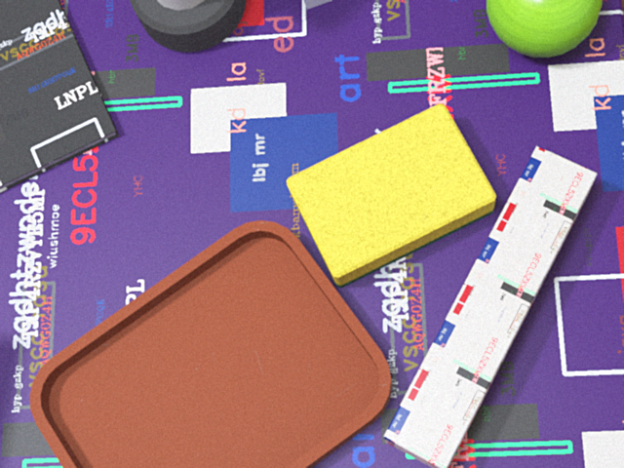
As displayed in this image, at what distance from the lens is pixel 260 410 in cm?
67.8

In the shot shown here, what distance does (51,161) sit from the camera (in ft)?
2.405

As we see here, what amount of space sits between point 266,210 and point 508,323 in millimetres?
177

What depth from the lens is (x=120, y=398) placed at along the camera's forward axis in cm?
69.0

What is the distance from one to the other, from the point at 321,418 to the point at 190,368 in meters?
0.089

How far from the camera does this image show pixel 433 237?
68.6 cm

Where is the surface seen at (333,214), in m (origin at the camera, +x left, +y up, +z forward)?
(-0.014, 0.012, 0.679)

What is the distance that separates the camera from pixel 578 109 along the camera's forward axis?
714 mm

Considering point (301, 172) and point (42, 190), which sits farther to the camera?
point (42, 190)

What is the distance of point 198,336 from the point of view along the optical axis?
69.6cm

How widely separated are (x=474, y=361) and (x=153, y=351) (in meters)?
0.204

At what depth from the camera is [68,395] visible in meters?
0.694

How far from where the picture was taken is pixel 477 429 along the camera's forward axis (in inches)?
26.13

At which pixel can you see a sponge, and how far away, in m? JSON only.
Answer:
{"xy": [392, 195], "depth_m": 0.678}

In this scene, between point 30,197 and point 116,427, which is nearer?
point 116,427

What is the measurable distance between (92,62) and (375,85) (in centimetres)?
19.9

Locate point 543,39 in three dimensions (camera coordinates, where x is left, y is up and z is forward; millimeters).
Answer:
(-144, 121, 680)

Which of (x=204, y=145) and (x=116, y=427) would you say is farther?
(x=204, y=145)
